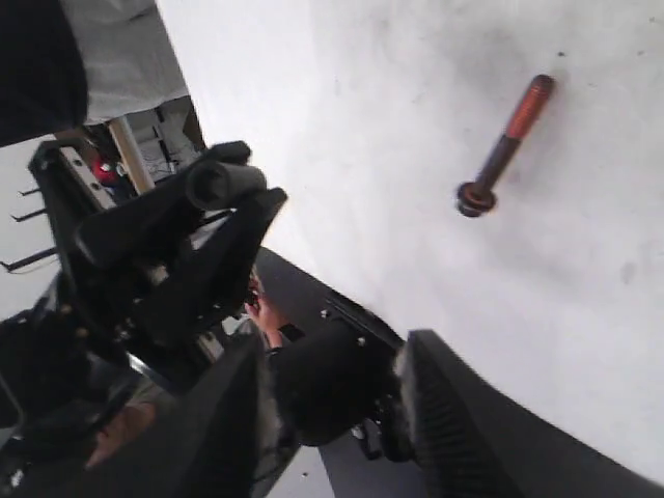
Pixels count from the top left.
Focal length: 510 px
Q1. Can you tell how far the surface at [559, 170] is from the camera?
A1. 21.8cm

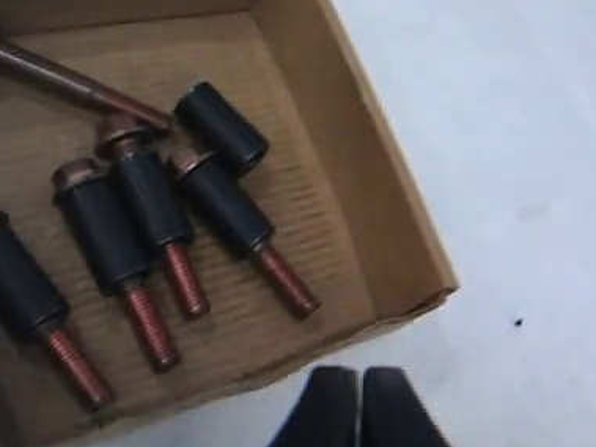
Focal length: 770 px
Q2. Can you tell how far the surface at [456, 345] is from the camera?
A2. 29.7cm

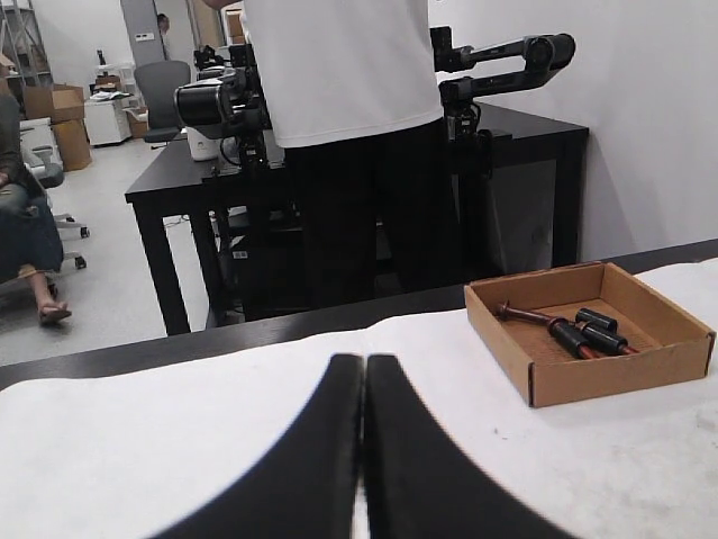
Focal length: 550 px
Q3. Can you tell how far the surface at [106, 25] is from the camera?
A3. 550.8cm

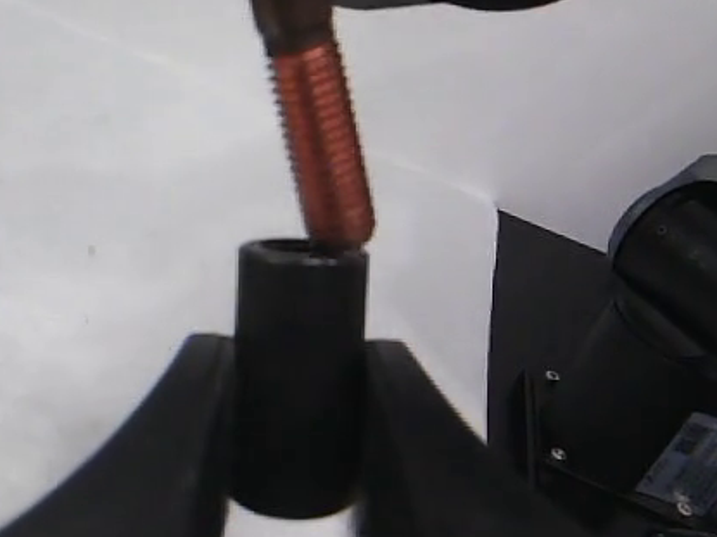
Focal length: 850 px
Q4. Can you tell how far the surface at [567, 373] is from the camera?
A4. 50.2cm

